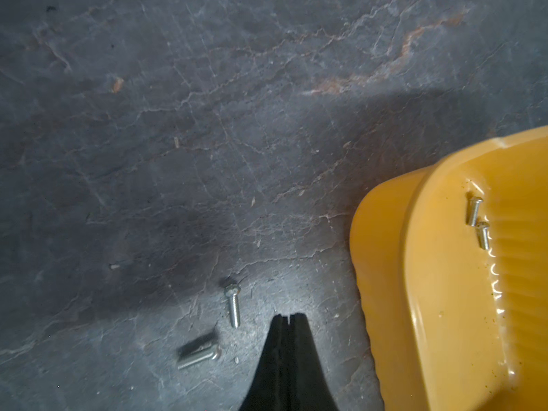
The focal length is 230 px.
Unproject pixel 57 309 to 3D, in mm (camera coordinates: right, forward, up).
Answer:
(-110, 124, -50)

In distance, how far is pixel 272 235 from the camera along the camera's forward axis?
15.1cm

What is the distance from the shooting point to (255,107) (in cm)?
14.8

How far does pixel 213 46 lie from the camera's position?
141mm

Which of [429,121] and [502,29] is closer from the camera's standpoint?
[429,121]

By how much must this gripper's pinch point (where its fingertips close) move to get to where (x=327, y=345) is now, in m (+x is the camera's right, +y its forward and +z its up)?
(0.033, 0.064, -0.042)

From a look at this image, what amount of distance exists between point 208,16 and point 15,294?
0.568ft

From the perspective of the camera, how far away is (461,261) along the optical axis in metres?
0.191

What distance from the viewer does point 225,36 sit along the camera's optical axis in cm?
14.3

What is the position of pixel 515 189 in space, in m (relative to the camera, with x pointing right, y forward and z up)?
(0.190, 0.171, 0.011)

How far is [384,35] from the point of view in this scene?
0.568 feet

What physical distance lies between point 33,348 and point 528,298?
33.6cm

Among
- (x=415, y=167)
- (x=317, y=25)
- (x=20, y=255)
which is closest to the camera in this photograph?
(x=20, y=255)

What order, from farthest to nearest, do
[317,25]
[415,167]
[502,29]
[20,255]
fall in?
1. [502,29]
2. [415,167]
3. [317,25]
4. [20,255]

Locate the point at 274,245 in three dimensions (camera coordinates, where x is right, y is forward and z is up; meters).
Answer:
(0.001, 0.152, -0.024)

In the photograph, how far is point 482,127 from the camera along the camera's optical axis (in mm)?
202

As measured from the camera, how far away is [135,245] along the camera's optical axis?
0.433 ft

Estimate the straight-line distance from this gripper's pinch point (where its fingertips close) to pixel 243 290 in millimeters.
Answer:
56

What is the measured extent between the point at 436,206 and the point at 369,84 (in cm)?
10.7

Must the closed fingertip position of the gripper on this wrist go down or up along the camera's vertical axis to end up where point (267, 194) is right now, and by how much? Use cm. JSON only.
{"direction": "up", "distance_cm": 5.5}

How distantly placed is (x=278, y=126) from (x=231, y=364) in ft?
0.474

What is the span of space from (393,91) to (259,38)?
10.9 cm

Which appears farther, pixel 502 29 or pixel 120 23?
pixel 502 29

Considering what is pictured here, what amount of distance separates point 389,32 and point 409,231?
6.31 inches

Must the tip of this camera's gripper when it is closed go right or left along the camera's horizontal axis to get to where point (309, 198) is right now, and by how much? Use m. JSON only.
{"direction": "right", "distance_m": 0.020}

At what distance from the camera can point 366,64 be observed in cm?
16.9

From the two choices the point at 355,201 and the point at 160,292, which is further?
the point at 355,201
